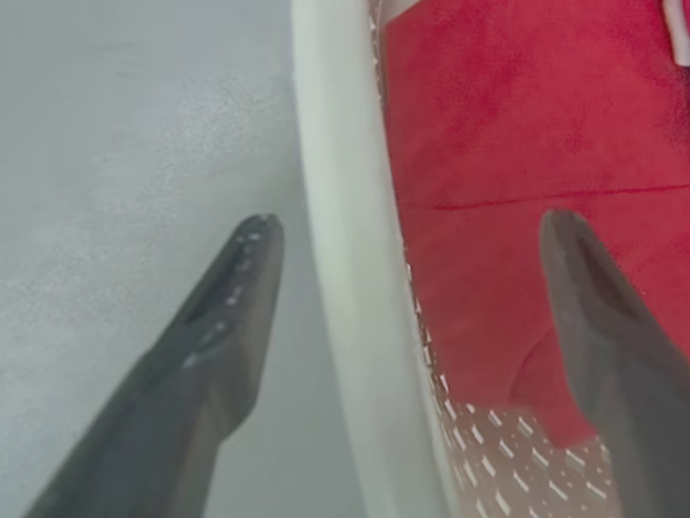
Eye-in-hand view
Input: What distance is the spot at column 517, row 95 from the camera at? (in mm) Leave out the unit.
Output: 201
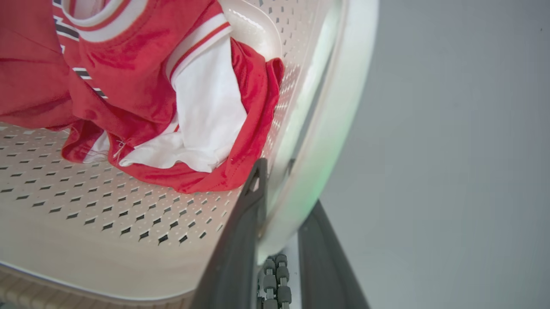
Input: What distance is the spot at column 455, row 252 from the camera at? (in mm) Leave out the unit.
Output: 399
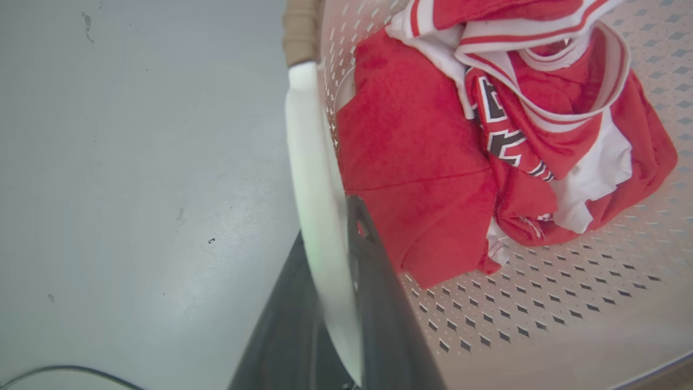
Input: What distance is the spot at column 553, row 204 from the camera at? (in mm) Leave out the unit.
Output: 198
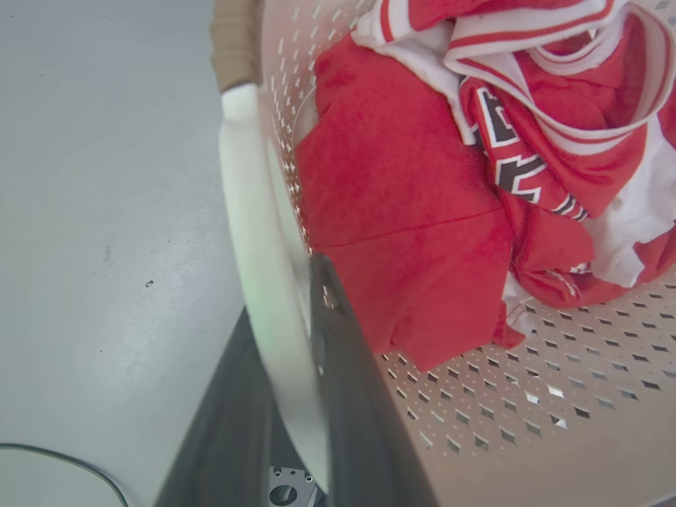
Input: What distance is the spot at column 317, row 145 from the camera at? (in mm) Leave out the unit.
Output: 201
